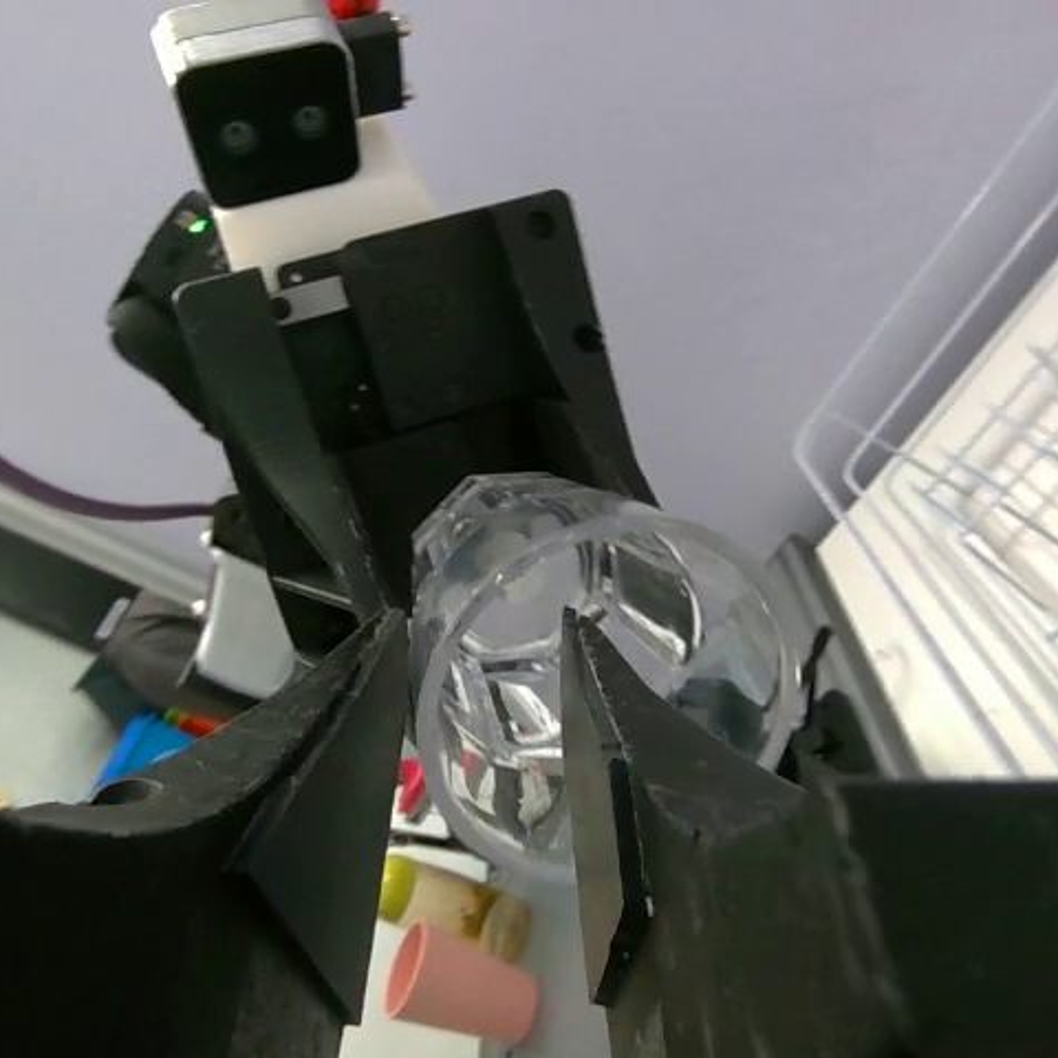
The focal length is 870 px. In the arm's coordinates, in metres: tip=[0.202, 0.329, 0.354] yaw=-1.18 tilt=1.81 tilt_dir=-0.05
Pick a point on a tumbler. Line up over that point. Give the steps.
Tumbler: at (521, 702)
Going straight down, the gripper lands: right of the image
Error right in the image ≈ -0.018 m
Error up in the image ≈ 0.016 m
Image right, in the arm's axes = (cos(yaw), sin(yaw)) = (cos(-1.18), sin(-1.18)) = (0.381, -0.925)
Image up, in the arm's axes = (-sin(yaw), cos(yaw)) = (0.925, 0.381)
Move = error right * image right + error up * image up = -0.018 * (0.381, -0.925) + 0.016 * (0.925, 0.381) = (0.008, 0.023) m
Goal = tip + move = (0.202, 0.329) + (0.008, 0.023) = (0.210, 0.352) m
Length of the move = sqrt(0.008^2 + 0.023^2) = 0.024 m
Lined up before the move (within 0.02 m)? 0.024 >= 0.02, so no
